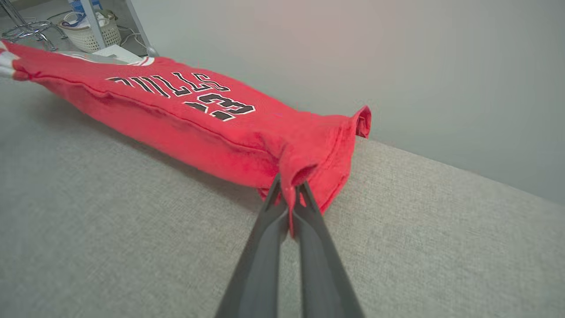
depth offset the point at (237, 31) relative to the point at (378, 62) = 0.095 m.
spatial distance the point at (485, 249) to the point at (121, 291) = 0.275 m.
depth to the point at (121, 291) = 0.142 m.
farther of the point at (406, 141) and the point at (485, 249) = The point at (406, 141).
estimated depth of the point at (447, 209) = 0.192 m.
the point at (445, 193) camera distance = 0.205 m.
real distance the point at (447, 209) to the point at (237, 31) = 0.474 m.
